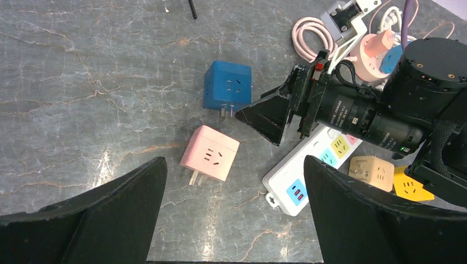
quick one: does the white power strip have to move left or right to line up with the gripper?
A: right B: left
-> B
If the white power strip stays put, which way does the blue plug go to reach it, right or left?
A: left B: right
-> B
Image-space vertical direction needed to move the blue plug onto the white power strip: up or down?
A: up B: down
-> B
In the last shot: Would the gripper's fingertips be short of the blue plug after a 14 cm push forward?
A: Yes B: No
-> A
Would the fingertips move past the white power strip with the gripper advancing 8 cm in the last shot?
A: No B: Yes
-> A
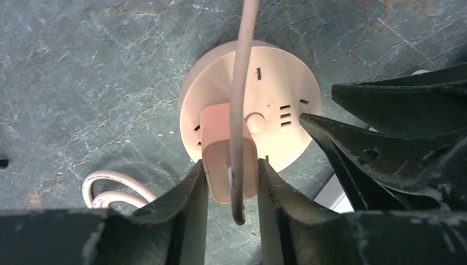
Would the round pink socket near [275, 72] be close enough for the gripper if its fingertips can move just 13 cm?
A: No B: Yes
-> B
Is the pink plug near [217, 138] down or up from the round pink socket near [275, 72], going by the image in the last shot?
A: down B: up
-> A
